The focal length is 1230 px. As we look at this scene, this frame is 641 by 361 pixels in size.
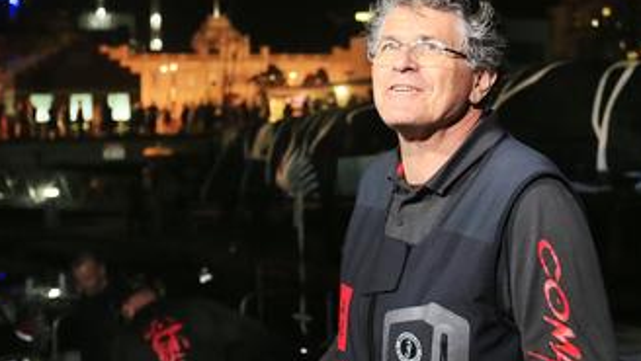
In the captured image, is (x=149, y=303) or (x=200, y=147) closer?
(x=149, y=303)

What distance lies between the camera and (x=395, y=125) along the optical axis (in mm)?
2181

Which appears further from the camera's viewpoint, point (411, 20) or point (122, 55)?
point (122, 55)

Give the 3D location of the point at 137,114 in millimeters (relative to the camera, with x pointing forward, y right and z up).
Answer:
(37898, -5585, 2032)

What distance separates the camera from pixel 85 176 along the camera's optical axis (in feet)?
96.8

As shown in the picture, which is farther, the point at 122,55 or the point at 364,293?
the point at 122,55

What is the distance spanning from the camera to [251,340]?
22.0 feet

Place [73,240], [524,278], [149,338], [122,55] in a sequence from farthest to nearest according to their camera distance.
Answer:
[122,55]
[73,240]
[149,338]
[524,278]

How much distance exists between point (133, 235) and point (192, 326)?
14664 mm

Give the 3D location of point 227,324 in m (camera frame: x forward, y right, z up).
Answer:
(6.64, -0.50, -0.78)

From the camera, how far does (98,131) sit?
37.5 metres

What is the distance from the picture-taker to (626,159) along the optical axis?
20.9 ft

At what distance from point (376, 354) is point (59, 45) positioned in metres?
61.8

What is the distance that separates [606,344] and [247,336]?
486 cm

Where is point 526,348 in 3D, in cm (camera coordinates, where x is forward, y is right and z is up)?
(196, 33, -27)

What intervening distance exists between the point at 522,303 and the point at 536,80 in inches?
203

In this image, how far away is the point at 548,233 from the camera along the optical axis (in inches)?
76.6

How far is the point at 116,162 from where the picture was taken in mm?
35987

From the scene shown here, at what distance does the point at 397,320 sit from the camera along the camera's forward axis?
2078mm

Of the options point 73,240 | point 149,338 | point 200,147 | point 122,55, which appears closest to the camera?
point 149,338

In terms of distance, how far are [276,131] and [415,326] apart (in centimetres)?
956

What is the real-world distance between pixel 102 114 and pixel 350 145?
128ft

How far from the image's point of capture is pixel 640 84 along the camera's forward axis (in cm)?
633
